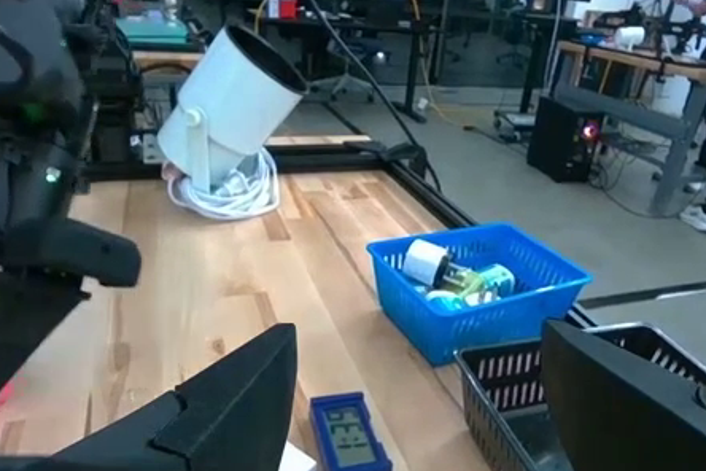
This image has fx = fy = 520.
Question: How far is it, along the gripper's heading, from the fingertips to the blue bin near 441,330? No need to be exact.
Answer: About 23 centimetres.

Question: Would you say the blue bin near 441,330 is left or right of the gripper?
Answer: The answer is right.

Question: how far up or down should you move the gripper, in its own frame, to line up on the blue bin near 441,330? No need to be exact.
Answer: Move the gripper 11 centimetres down.

